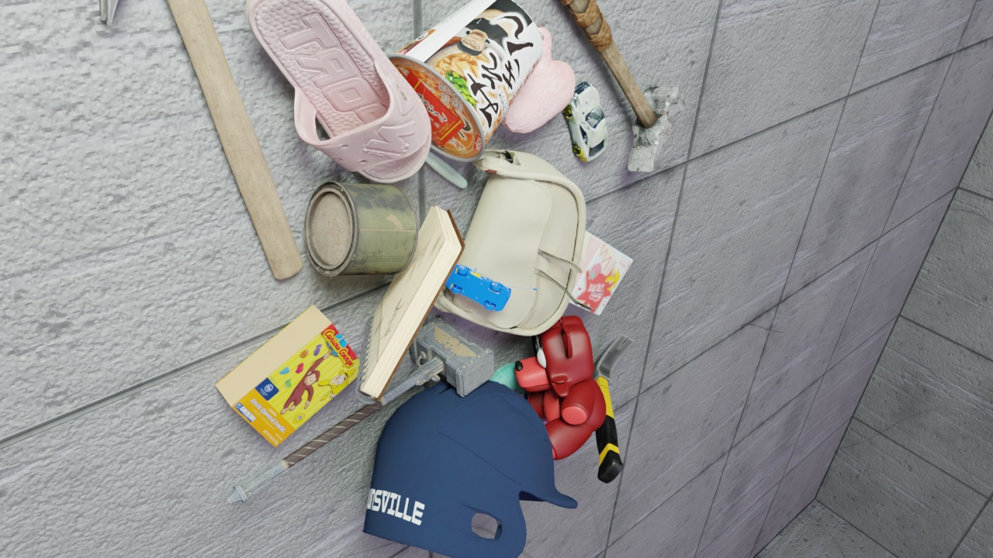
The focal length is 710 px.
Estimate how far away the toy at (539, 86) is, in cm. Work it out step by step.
Endpoints: (549, 31), (511, 131)
Physical size: about 11.7 cm
Size in pixels = sqrt((549 - 511)^2 + (131 - 31)^2) = 107 px
Depth = focal length * physical size / size in pixels = 710 * 11.7 / 107 = 77.6 cm
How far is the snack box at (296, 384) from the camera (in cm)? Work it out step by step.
Endpoints: (240, 416), (340, 333)
Physical size: about 13.8 cm
Size in pixels = sqrt((340 - 240)^2 + (416 - 333)^2) = 130 px
Depth = focal length * physical size / size in pixels = 710 * 13.8 / 130 = 75.4 cm
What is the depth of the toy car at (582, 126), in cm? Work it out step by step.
Endpoints: (576, 85), (595, 158)
Physical size: about 9.4 cm
Size in pixels = sqrt((595 - 576)^2 + (158 - 85)^2) = 75 px
Depth = focal length * physical size / size in pixels = 710 * 9.4 / 75 = 89.0 cm
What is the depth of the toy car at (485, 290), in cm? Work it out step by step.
Endpoints: (454, 266), (534, 291)
Physical size: about 9.5 cm
Size in pixels = sqrt((534 - 454)^2 + (291 - 266)^2) = 84 px
Depth = focal length * physical size / size in pixels = 710 * 9.5 / 84 = 80.3 cm
